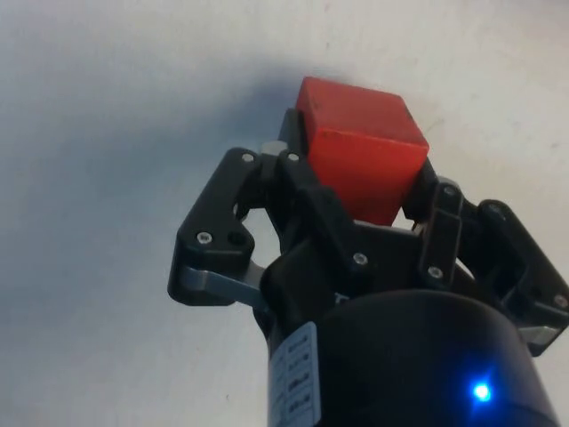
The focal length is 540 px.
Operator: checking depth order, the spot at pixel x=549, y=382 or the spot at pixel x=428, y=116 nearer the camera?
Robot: The spot at pixel x=428, y=116
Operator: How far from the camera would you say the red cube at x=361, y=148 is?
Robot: 0.206 m
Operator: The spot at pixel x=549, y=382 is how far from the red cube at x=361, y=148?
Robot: 0.408 m
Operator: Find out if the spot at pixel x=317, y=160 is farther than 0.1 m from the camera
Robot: Yes
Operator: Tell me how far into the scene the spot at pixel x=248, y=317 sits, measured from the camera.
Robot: 0.413 m
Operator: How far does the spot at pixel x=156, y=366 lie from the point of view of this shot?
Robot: 0.437 m
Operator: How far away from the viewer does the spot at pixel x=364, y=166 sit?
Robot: 0.211 m
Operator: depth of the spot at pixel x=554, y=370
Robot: 0.493 m
